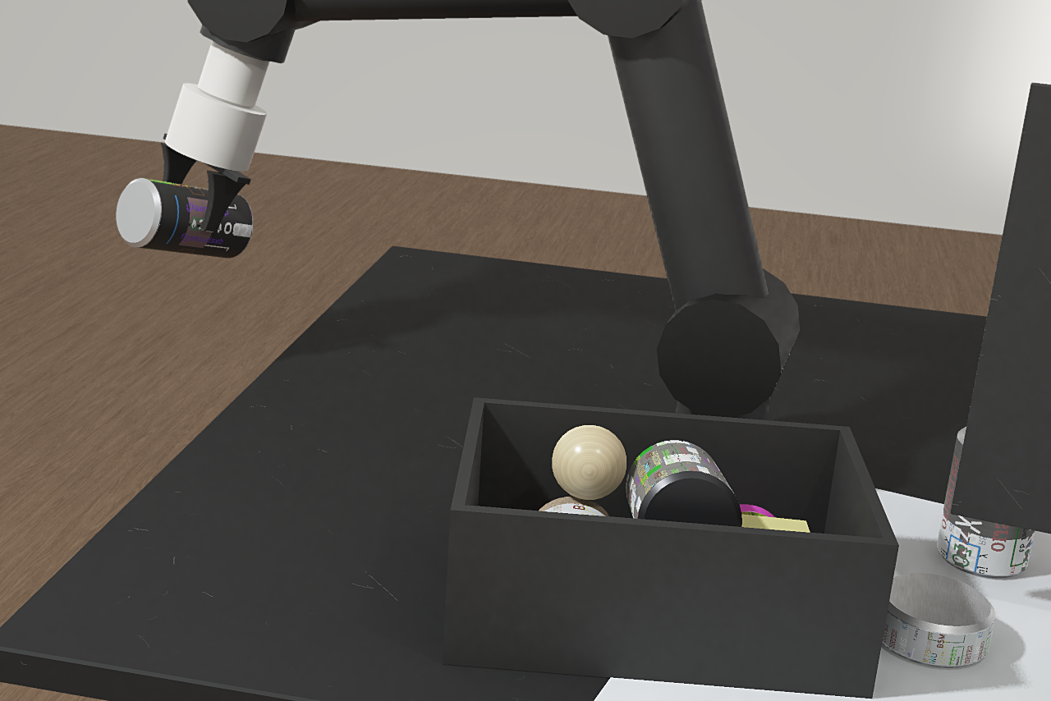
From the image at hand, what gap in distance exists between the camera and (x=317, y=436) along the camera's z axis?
1360 millimetres

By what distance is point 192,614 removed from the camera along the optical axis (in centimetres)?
105.3

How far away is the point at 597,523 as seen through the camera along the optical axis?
3.178ft

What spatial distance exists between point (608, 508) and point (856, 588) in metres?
0.255

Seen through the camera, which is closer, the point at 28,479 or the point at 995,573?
the point at 995,573

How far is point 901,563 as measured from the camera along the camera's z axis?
1.197 metres

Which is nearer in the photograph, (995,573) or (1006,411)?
(1006,411)

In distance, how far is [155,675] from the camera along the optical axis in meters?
0.980

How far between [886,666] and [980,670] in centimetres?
6.9

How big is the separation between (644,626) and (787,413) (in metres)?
0.544

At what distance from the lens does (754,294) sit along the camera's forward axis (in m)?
1.247

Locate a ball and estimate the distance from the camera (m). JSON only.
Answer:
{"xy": [589, 462], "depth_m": 1.070}

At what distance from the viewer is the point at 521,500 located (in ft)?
3.863

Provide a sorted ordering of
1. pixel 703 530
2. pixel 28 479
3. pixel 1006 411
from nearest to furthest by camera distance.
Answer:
pixel 703 530 < pixel 1006 411 < pixel 28 479

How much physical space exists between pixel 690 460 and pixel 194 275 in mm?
3464

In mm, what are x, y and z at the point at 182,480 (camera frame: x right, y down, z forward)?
(-297, 113, 1254)

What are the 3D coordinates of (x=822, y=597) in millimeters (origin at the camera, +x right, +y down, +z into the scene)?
(201, 167, 980)

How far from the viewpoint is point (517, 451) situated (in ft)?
3.814
